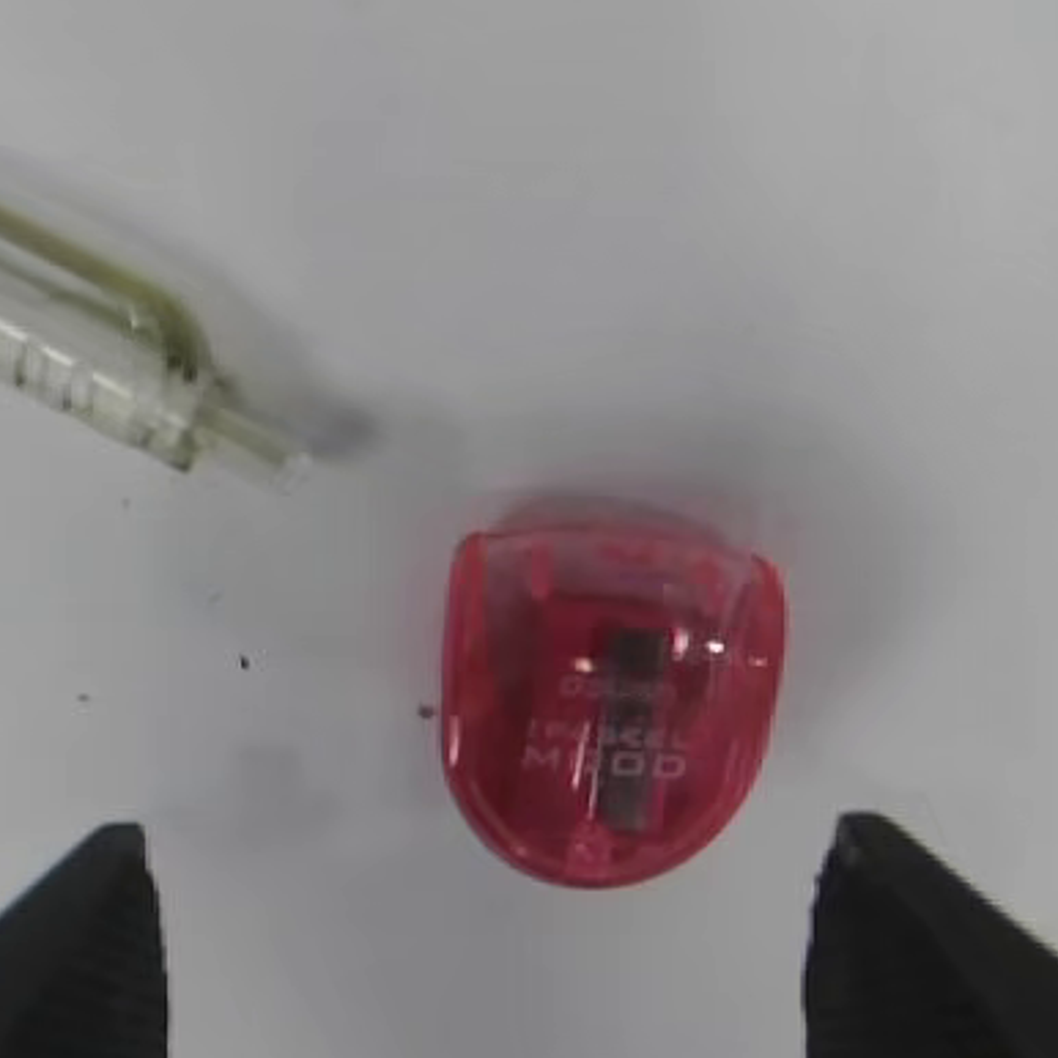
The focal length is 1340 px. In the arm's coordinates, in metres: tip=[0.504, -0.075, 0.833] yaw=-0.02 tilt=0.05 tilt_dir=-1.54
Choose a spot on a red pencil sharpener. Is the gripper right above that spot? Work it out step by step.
Red pencil sharpener: pixel (615, 686)
Where the gripper would land: (475, 706)
Error right in the image ≈ 0.015 m
Error up in the image ≈ 0.002 m
Image right, in the arm's axes = (cos(yaw), sin(yaw)) = (cos(-0.02), sin(-0.02)) = (1.000, -0.020)
Image up, in the arm's axes = (-sin(yaw), cos(yaw)) = (0.020, 1.000)
Move = error right × image right + error up × image up = 0.015 × (1.000, -0.020) + 0.002 × (0.020, 1.000) = (0.015, 0.002) m
Goal = tip + move = (0.504, -0.075) + (0.015, 0.002) = (0.519, -0.073) m
Length of the move = √(0.015² + 0.002²) = 0.015 m
Lined up (within 0.02 m)? 0.015 < 0.02, so yes
